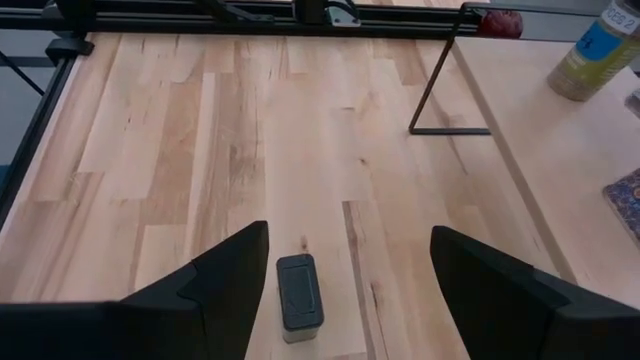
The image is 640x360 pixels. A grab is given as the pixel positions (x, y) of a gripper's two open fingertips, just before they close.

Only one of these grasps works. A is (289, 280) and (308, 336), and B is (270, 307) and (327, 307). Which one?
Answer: B

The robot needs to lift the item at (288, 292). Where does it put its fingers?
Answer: [[266, 303], [328, 294]]

